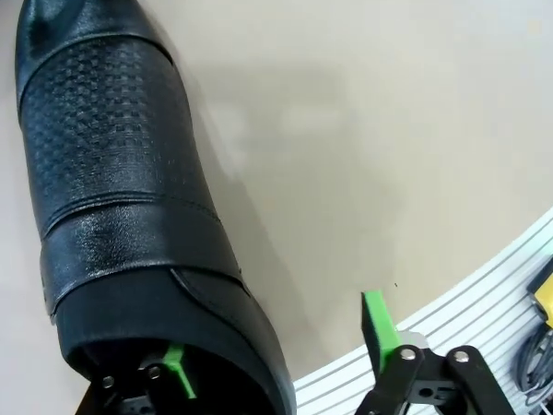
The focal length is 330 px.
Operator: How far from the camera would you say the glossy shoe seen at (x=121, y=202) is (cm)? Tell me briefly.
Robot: The range from the camera to the glossy shoe seen at (x=121, y=202) is 9.4 cm.
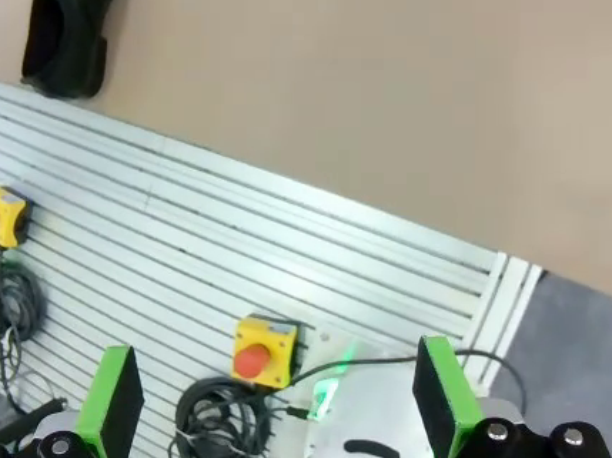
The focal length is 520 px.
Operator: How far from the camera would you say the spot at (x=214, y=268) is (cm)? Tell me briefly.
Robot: The range from the camera to the spot at (x=214, y=268) is 71.1 cm.
